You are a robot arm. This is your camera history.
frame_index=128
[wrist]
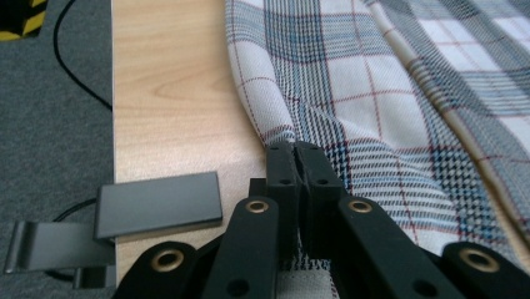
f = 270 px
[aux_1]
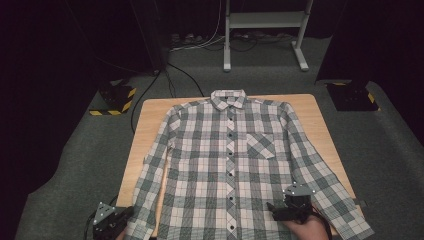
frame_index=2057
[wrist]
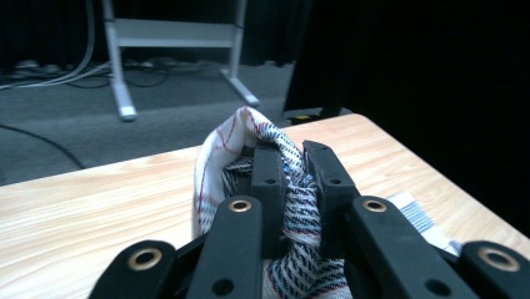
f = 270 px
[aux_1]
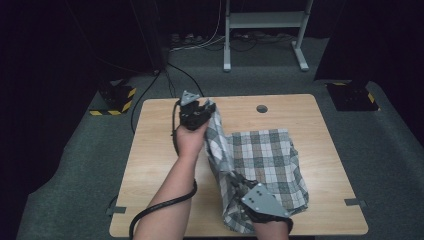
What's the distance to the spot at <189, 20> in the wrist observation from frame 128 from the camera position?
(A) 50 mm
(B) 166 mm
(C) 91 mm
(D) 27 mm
B
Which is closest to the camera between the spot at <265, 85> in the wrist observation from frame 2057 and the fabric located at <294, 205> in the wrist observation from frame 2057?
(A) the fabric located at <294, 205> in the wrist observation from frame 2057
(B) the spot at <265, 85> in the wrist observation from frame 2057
A
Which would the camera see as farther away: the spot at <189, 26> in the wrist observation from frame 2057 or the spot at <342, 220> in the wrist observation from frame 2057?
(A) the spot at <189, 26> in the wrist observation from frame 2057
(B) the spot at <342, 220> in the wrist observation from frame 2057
A
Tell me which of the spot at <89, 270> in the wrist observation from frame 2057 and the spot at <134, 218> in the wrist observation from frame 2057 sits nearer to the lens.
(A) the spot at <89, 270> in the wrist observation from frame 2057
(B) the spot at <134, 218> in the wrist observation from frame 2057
A
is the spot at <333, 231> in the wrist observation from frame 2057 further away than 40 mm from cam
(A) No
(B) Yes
B
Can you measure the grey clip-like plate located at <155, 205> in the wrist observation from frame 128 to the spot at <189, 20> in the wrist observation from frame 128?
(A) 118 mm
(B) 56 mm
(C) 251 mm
A
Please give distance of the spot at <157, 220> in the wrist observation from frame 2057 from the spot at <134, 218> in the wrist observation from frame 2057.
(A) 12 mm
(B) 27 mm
B
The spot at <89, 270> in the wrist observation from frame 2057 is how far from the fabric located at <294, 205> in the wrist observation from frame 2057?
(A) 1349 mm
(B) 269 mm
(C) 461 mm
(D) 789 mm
B
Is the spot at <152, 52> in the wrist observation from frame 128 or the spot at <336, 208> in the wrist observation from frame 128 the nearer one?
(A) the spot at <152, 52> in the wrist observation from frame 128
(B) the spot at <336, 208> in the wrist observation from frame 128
B
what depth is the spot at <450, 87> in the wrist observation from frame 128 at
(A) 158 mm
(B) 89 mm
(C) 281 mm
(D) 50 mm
A
